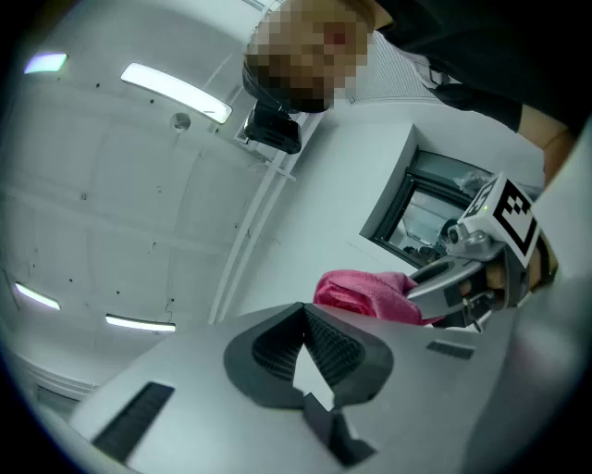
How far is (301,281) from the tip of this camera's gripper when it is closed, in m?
1.36

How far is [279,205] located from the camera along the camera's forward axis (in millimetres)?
1970

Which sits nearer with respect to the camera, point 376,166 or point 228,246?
point 376,166

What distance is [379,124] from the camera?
1.06 metres

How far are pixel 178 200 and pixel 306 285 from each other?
2001 mm

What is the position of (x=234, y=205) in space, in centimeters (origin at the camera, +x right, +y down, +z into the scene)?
(-100.2, -51.7, 205.1)

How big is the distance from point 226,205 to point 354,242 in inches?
74.05

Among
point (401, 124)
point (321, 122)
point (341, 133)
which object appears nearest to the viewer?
point (401, 124)

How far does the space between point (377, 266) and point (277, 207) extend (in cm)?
152.2

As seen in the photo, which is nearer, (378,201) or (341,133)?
(378,201)

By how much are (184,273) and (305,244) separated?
2.14 m

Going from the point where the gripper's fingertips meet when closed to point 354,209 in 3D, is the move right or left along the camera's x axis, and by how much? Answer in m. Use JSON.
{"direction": "right", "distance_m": 0.475}

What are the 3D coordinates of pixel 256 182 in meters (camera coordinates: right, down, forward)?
(-0.663, -0.879, 2.091)

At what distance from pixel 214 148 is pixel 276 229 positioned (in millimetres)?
1412

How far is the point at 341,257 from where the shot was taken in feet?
3.74

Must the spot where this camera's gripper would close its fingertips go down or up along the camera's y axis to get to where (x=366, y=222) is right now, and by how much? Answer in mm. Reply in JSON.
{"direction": "up", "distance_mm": 175}

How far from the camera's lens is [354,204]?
1144mm

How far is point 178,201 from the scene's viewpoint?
1543 millimetres

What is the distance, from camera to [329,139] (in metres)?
1.53

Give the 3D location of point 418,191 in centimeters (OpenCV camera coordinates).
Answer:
(110.5, -43.1, 101.6)

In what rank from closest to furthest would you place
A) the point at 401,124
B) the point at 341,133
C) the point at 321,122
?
the point at 401,124 < the point at 341,133 < the point at 321,122

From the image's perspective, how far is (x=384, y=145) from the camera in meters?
1.01

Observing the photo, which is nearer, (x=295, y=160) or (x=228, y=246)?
(x=295, y=160)

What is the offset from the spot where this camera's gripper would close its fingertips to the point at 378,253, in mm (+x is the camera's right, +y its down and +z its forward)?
(560, 54, 795)

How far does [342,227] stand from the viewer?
1.19 m

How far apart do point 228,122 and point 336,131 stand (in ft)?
4.75

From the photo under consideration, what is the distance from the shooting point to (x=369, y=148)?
3.668ft
